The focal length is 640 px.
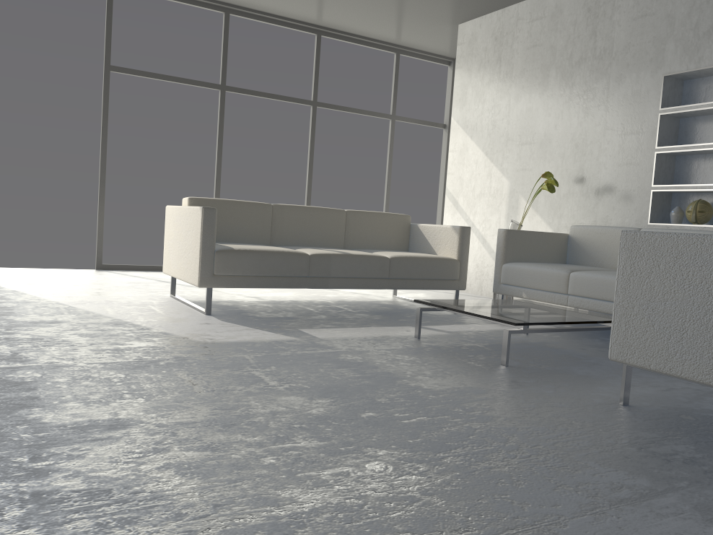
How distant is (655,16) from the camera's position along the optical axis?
427 centimetres

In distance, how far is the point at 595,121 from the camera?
15.3 feet

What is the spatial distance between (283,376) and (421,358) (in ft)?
2.37

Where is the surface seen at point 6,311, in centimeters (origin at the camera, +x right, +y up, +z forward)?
(-174, -22, 319)

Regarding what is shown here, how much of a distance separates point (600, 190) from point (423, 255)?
4.78 ft

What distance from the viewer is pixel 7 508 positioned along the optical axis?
1150 millimetres

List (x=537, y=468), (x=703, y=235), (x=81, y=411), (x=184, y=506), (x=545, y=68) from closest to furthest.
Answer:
(x=184, y=506) < (x=537, y=468) < (x=81, y=411) < (x=703, y=235) < (x=545, y=68)

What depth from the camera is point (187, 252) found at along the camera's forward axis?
12.0 feet

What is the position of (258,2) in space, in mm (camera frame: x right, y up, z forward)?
(-889, 2407, 5823)

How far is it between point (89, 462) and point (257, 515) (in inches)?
17.4

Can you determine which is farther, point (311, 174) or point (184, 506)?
point (311, 174)

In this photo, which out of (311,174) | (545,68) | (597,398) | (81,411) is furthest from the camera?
(311,174)

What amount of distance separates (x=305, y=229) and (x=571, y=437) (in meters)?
2.89

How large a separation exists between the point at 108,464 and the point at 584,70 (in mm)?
4479

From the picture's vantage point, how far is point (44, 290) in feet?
13.3

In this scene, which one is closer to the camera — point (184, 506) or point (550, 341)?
point (184, 506)

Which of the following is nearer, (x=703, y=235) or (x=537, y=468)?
(x=537, y=468)

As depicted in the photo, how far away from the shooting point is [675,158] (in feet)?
14.3

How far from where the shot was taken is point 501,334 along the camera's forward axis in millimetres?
3542

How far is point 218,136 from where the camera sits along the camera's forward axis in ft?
19.8

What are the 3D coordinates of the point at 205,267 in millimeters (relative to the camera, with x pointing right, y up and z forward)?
(-821, 0, 3476)

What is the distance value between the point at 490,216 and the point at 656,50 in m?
1.87

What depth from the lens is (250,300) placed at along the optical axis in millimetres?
4253
